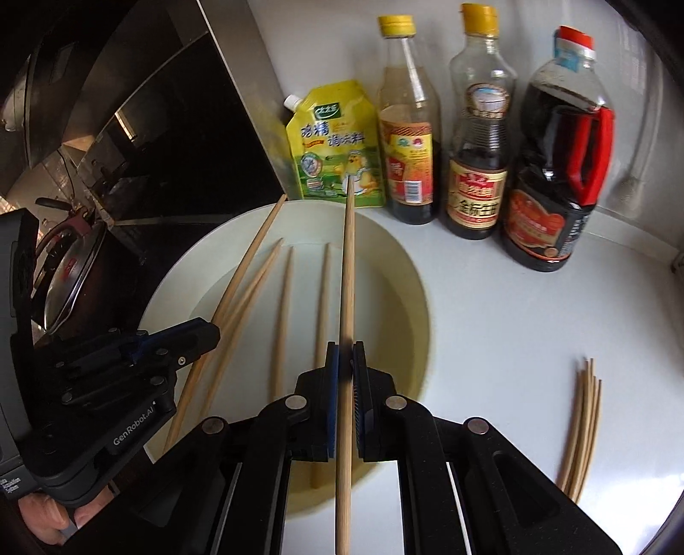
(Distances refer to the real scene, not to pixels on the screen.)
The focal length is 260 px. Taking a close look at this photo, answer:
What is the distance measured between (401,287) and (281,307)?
0.388 ft

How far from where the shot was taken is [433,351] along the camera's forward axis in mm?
147

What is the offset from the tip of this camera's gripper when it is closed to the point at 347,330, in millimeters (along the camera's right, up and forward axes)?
(1, 17, 1)

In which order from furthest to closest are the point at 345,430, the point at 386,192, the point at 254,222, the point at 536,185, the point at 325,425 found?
the point at 386,192, the point at 254,222, the point at 536,185, the point at 345,430, the point at 325,425

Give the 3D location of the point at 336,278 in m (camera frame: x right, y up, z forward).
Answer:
(-0.007, 0.013, 0.264)

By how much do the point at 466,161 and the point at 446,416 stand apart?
23.4 cm

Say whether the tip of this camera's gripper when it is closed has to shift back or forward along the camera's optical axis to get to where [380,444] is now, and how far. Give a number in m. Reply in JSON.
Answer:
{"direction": "back", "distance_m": 0.062}

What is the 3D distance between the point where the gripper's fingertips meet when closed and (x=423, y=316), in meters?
0.073

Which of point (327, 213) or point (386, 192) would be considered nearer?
point (327, 213)

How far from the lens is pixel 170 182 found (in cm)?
38.3

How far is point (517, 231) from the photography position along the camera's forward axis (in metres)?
0.229

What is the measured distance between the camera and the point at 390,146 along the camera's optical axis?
234 millimetres

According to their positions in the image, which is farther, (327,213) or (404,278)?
(327,213)

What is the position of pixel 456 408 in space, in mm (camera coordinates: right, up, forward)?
(97, -101, 194)

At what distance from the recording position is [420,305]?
18.4cm

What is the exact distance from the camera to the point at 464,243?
28.5cm

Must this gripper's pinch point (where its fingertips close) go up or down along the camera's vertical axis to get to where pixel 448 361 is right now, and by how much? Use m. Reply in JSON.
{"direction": "down", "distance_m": 0.027}

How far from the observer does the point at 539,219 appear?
193mm

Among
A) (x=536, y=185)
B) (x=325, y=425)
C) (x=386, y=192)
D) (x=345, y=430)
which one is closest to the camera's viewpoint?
(x=325, y=425)

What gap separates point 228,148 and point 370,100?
0.190 meters

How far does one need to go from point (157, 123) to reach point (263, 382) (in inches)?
15.67

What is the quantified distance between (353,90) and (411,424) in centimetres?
33.1

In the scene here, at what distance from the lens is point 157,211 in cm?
49.2

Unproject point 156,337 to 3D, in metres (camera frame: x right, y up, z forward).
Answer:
(-0.112, -0.028, 0.127)

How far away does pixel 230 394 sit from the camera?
21.8cm

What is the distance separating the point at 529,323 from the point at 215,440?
0.271 metres
